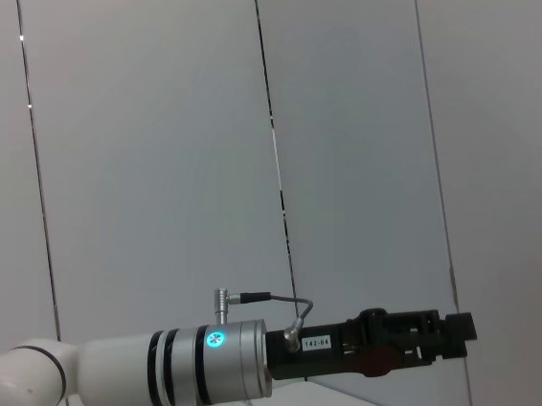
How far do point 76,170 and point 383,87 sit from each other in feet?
1.60

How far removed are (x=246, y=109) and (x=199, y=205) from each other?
198mm

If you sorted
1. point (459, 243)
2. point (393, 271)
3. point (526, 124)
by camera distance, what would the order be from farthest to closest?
point (393, 271), point (459, 243), point (526, 124)

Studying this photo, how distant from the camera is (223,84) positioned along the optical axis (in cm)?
103.7

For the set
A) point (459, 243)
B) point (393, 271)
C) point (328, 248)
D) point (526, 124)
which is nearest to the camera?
point (526, 124)

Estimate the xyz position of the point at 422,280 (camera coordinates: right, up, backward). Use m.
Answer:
(0.199, -0.101, -0.758)

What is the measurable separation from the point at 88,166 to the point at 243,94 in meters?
0.30

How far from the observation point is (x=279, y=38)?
102.6cm

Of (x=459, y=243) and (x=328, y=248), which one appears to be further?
(x=328, y=248)

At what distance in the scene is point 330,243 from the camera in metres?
0.94

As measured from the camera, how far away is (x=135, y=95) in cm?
96.8

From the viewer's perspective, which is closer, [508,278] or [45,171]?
[508,278]

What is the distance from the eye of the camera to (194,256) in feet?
3.25

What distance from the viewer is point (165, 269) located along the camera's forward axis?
38.05 inches

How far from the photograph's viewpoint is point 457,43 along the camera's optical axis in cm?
66.3

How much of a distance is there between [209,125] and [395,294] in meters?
0.44

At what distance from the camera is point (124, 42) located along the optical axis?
0.97 meters

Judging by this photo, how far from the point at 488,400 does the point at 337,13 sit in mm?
569

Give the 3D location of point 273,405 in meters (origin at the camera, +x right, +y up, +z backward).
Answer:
(0.004, -0.326, -0.943)

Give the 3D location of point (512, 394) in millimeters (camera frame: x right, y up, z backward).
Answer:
(270, -215, -648)

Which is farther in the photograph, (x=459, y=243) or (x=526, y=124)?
(x=459, y=243)

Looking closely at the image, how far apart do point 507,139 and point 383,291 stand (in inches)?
12.08

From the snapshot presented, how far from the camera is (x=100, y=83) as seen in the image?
3.098 feet
